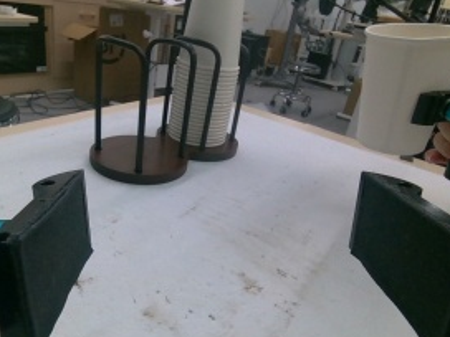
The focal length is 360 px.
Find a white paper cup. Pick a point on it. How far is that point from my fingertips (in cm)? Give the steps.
Where the fingertips would meet: at (221, 208), depth ≈ 11.2 cm
White paper cup: at (416, 52), depth ≈ 24.4 cm
Ahead = object depth - fingertip depth = 24.4 - 11.2 = 13.2 cm
Right of the fingertips ≈ 14.7 cm
Down from the fingertips ≈ -10.0 cm
Straight-line distance = √(ahead² + right² + down²) = √(13.2² + 14.7² + (-10.0)²) = 22.1 cm
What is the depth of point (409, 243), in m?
0.08
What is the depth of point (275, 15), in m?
4.53
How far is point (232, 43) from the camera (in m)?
0.40
